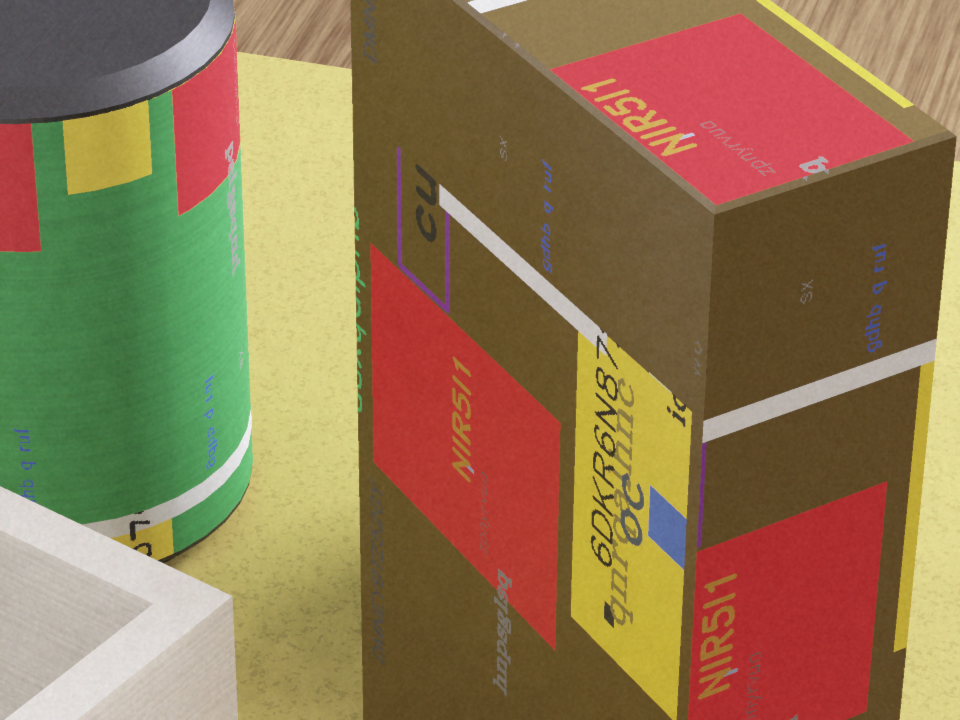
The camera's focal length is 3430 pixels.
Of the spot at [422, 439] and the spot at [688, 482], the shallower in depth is the spot at [688, 482].
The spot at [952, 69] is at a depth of two hundred nine centimetres.
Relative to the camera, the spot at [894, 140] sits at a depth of forty-seven centimetres.
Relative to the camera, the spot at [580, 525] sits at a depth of fifty-one centimetres.
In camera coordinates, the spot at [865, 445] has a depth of forty-nine centimetres.
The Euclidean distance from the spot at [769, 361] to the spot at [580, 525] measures five centimetres.
